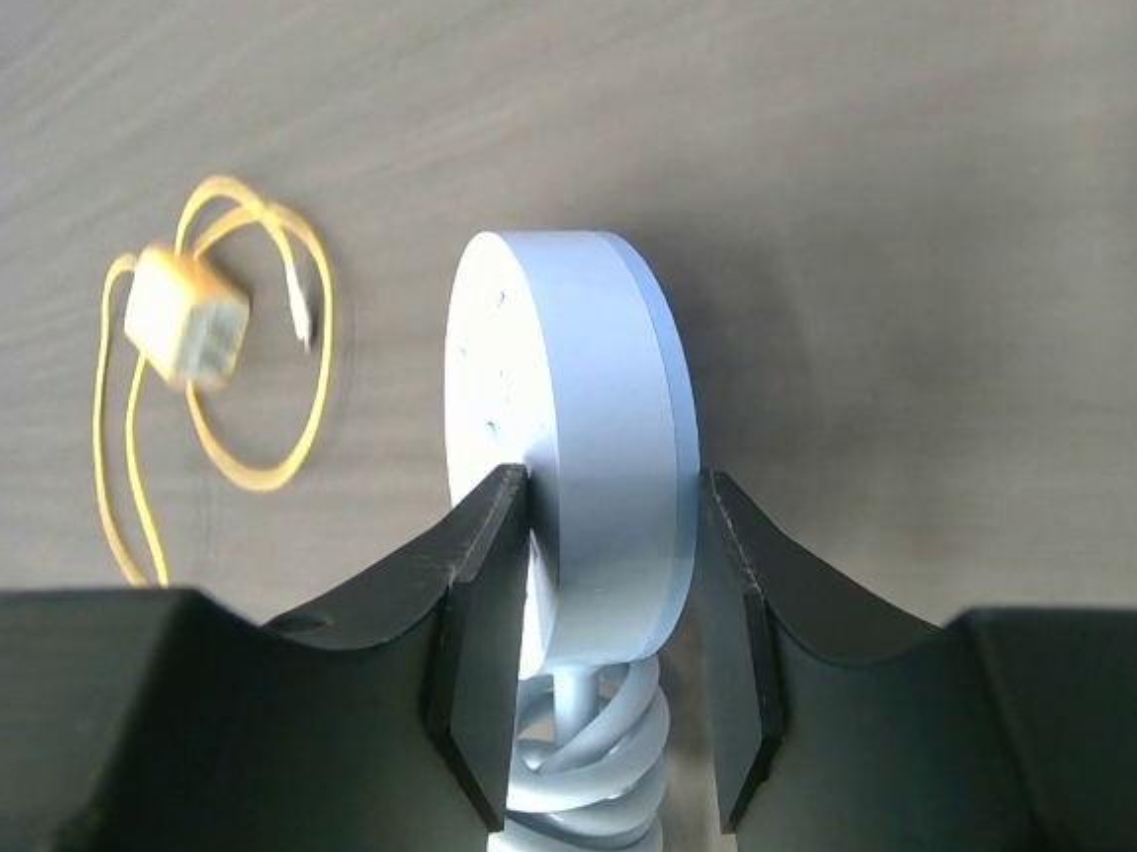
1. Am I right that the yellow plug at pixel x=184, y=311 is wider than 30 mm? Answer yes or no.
yes
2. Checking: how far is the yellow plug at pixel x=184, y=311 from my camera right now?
11.8 in from the camera.
